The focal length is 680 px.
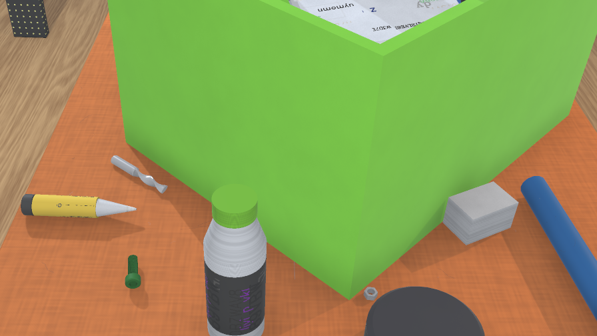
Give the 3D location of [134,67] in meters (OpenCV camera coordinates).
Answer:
(-0.150, -0.093, 0.623)

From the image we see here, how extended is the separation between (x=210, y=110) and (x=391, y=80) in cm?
19.0

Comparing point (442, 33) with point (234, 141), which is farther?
point (234, 141)

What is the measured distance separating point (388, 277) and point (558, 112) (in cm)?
31.9

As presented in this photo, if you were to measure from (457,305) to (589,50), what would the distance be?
14.90 inches

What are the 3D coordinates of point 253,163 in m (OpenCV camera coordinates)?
(-0.037, -0.004, 0.557)

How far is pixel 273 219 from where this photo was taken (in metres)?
0.571

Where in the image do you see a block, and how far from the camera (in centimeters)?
(480, 213), 59.2 centimeters

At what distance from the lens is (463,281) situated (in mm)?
568

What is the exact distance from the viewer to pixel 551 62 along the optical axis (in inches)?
25.71

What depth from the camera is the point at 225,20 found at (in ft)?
1.647

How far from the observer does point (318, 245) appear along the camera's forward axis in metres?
0.542

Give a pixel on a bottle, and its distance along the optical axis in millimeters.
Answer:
(235,264), 449 millimeters

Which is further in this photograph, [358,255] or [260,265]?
[358,255]

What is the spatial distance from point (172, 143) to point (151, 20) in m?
0.120

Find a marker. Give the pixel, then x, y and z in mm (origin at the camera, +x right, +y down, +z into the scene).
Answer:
(70, 206), at (-200, 34, 595)

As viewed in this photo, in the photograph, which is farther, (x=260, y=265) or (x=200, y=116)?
(x=200, y=116)

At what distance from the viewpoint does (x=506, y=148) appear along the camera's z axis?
66.9 cm

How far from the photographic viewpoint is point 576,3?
0.631 meters

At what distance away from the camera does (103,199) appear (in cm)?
62.8
